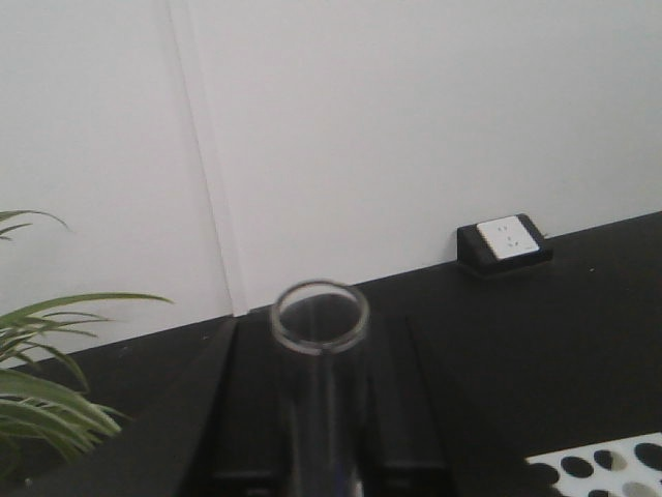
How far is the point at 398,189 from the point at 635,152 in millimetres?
522

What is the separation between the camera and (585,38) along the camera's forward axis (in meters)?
0.93

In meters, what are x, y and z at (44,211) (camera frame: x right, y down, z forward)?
(-0.404, -0.022, 0.750)

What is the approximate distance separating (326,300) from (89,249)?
77.7 cm

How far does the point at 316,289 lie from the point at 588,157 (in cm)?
106.4

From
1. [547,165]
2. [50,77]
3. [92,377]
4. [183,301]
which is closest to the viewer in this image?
[50,77]

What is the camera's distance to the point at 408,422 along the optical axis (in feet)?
0.27

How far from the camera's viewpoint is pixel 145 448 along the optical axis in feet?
0.24

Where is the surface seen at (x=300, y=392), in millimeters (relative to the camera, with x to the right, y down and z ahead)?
(-4, 28, 87)

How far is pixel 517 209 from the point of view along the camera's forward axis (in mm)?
1001

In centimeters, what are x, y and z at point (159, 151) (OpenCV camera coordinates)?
(-24.4, -11.3, 77.2)

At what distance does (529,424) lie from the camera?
1.900ft

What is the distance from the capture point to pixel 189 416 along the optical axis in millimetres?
80

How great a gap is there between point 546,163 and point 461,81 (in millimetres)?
252

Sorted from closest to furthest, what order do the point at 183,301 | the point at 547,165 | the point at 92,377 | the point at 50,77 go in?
the point at 50,77 < the point at 92,377 < the point at 183,301 < the point at 547,165

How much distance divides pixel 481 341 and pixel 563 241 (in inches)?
15.72

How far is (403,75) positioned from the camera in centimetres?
84.9

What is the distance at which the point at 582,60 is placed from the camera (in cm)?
94.3

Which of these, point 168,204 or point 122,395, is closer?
point 122,395

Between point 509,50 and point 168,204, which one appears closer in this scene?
point 168,204

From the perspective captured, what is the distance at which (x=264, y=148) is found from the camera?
81.7cm

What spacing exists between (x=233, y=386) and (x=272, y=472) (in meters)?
0.02

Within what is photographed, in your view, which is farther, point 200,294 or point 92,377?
point 200,294
